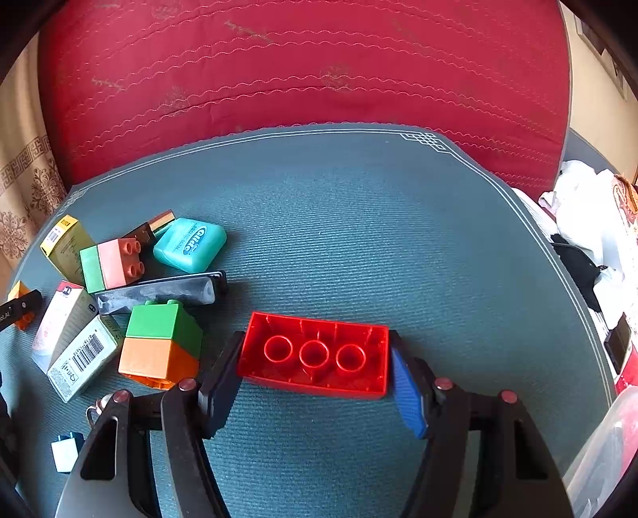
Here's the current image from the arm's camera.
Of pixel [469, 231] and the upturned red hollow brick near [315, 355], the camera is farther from pixel [469, 231].
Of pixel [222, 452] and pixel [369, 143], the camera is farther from pixel [369, 143].
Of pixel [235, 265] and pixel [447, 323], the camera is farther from pixel [235, 265].
